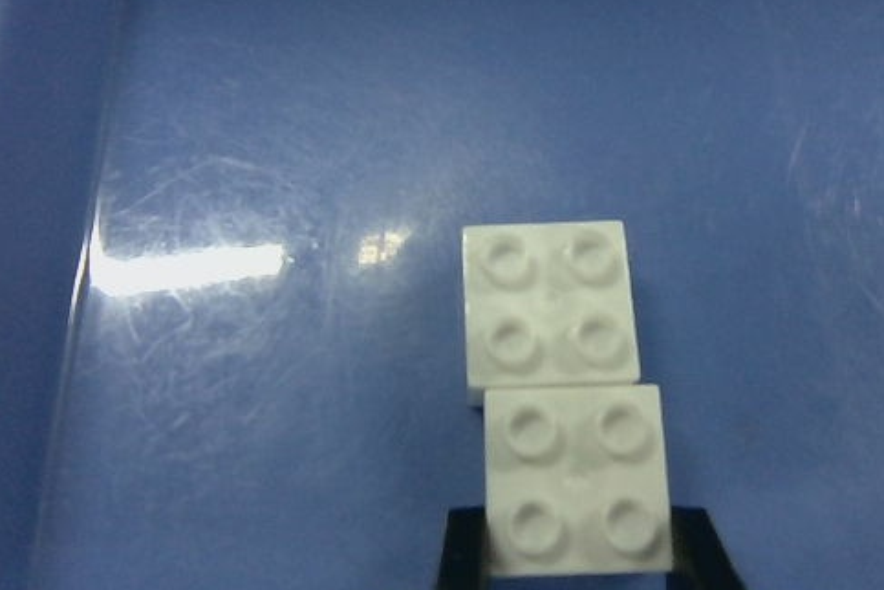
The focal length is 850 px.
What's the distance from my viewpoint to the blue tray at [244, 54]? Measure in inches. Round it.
Roughly 8 in
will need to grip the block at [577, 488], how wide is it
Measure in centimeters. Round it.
Roughly 3 cm
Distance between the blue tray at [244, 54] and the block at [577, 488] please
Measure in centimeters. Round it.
Roughly 13 cm
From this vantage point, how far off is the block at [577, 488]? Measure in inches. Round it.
Roughly 6 in
